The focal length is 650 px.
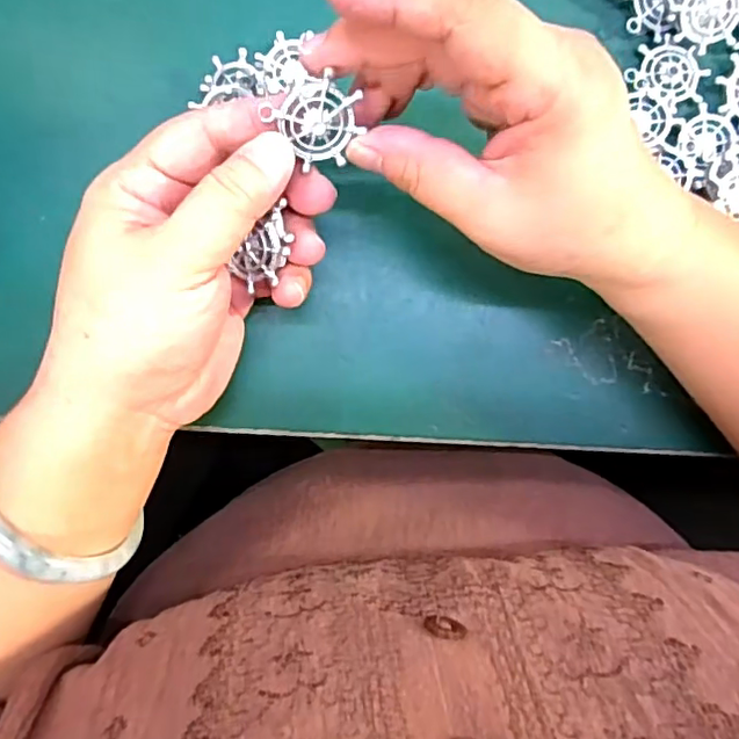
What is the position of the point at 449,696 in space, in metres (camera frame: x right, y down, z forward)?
(0.021, 0.086, 0.180)

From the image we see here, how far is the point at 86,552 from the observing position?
0.225 metres

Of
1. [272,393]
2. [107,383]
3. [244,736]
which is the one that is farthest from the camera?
[272,393]

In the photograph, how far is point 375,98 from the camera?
0.219m

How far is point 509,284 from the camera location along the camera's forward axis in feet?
0.914

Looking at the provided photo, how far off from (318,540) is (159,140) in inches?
7.06

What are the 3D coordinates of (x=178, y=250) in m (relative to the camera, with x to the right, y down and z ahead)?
(-0.058, -0.036, 0.191)

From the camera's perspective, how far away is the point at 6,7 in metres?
0.261

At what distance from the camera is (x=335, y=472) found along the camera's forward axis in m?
0.328

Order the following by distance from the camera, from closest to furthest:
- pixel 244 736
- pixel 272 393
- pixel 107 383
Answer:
pixel 244 736 → pixel 107 383 → pixel 272 393

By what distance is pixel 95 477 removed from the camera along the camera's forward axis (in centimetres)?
21.3

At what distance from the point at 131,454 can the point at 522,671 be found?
13.7cm

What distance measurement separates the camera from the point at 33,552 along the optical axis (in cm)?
20.9

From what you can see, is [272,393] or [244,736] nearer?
[244,736]

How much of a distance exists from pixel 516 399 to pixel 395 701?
140 mm

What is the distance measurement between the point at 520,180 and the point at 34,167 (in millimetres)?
202

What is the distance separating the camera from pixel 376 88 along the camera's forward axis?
0.217 m

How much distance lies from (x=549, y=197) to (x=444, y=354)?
97mm

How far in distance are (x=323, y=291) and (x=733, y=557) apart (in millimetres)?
190

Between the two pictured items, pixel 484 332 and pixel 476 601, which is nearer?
pixel 476 601

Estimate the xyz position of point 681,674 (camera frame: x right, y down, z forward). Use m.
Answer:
(0.085, 0.083, 0.188)

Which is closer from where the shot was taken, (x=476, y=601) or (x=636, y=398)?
(x=476, y=601)

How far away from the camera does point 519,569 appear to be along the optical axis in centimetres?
22.2
